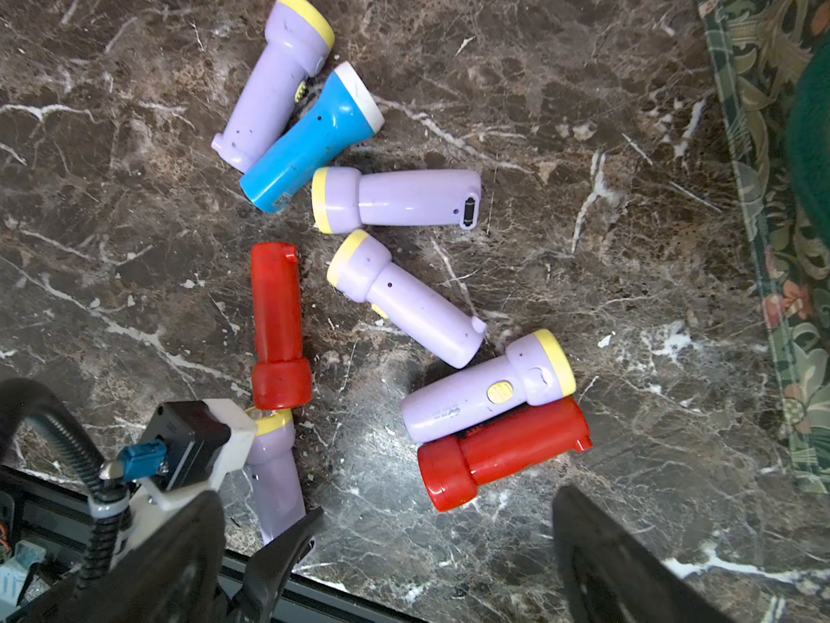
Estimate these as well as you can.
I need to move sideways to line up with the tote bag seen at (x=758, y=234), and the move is 0.257 m right.
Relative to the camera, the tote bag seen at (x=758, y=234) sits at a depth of 0.242 m.
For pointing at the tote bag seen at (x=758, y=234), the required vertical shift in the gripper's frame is up.
